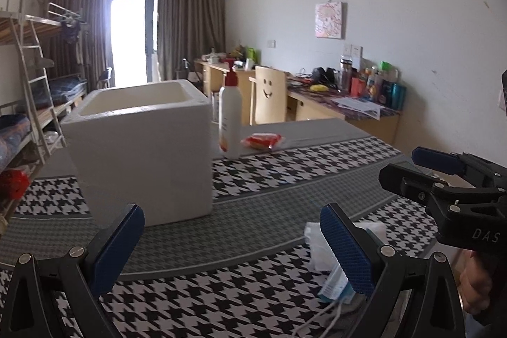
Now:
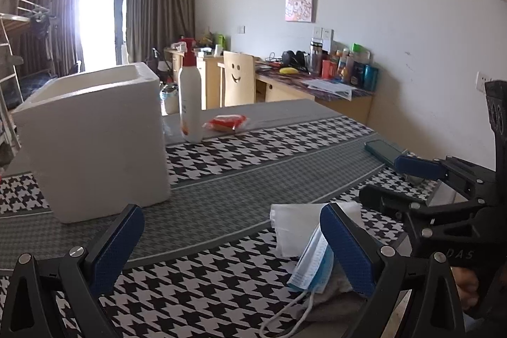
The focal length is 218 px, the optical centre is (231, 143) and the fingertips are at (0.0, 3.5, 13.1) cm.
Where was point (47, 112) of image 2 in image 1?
[96, 127]
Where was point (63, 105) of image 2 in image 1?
[113, 121]
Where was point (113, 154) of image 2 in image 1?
[162, 170]
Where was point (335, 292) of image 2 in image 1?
[361, 302]
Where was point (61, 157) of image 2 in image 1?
[110, 170]
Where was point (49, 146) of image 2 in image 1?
[99, 159]
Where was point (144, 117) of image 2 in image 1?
[193, 138]
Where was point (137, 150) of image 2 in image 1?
[186, 167]
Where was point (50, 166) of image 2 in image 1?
[97, 177]
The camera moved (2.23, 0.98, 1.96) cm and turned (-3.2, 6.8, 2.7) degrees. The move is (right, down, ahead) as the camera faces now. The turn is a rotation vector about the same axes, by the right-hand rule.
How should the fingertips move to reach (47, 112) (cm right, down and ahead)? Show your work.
In image 1: (96, 127)
Lens distortion: too large to triangulate
Estimated depth ≈ 15.0 cm
Right of the camera ≈ -17.5 cm
Down from the camera ≈ -2.9 cm
From the fingertips = (right, down, depth) - fingertips = (-17.5, -2.9, 15.0) - (0.0, 3.5, 13.1) = (-17.5, -6.4, 1.9) cm
Between the fingers? no
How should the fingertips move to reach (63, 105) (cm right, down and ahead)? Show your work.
In image 1: (113, 121)
Lens distortion: too large to triangulate
Estimated depth ≈ 15.7 cm
Right of the camera ≈ -15.8 cm
Down from the camera ≈ -3.6 cm
From the fingertips = (right, down, depth) - fingertips = (-15.8, -3.6, 15.7) - (0.0, 3.5, 13.1) = (-15.8, -7.1, 2.6) cm
Between the fingers? no
